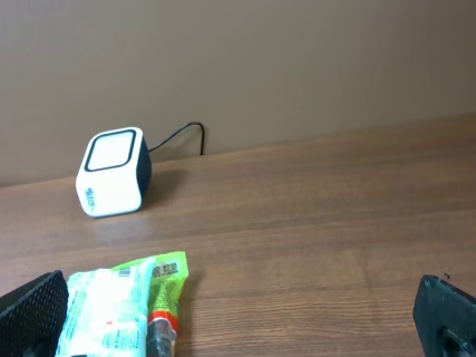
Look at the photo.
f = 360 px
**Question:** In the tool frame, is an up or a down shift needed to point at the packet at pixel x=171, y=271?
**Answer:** Shift down.

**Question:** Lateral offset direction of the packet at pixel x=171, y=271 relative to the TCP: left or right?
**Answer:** Confirmed: left.

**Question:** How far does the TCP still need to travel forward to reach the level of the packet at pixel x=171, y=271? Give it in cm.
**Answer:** Looks like 19.8 centimetres.

